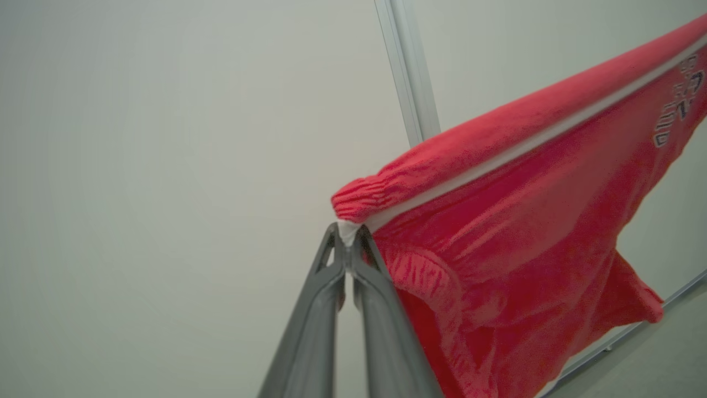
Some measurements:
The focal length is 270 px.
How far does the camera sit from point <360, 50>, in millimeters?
423 mm

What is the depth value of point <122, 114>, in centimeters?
33.7 cm

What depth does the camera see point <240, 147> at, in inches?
15.6 in

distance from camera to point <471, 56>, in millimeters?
450 mm

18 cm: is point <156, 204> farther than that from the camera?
Yes

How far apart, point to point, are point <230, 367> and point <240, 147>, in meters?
0.331 m

